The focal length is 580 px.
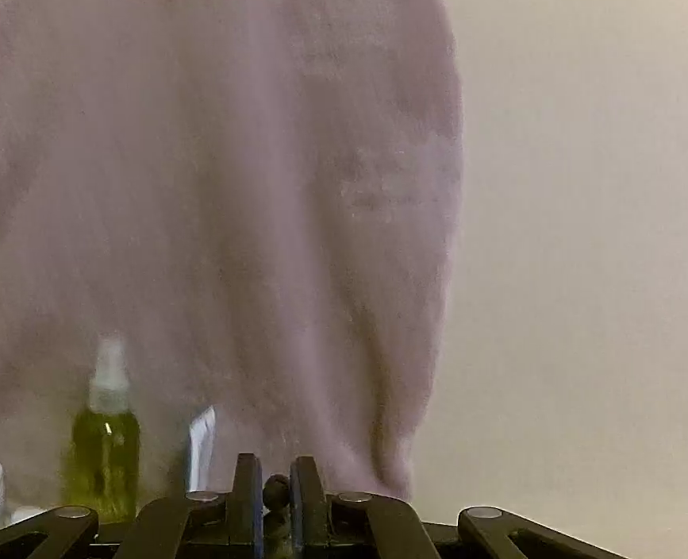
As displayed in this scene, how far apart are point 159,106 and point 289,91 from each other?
8.4cm

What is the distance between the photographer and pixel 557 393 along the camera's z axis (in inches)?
16.36

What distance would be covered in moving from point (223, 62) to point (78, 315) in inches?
7.59

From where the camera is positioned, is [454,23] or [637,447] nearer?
[454,23]

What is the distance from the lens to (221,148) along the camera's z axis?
0.357 metres

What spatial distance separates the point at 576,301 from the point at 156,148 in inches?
12.07

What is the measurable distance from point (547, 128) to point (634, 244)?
0.106m

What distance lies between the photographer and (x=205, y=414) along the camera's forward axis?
363mm

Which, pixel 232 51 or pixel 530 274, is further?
pixel 530 274

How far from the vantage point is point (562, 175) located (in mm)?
394

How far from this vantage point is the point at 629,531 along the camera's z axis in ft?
1.395

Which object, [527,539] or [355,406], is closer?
[527,539]

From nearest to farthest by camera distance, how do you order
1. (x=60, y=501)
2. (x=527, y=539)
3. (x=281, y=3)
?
(x=527, y=539)
(x=281, y=3)
(x=60, y=501)

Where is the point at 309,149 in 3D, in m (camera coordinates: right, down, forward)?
(-0.020, -0.079, 0.356)

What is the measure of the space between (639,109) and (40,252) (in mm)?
437

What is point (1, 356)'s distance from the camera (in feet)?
1.231

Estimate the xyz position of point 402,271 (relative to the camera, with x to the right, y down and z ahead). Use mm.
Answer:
(35, -5, 358)

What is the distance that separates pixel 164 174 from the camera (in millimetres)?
361

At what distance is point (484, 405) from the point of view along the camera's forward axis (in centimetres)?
41.6

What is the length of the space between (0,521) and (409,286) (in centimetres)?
34.2

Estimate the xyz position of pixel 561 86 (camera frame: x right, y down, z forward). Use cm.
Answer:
(15.5, -13.6, 38.4)

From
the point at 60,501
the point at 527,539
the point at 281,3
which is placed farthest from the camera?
the point at 60,501

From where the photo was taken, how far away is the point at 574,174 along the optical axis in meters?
0.393
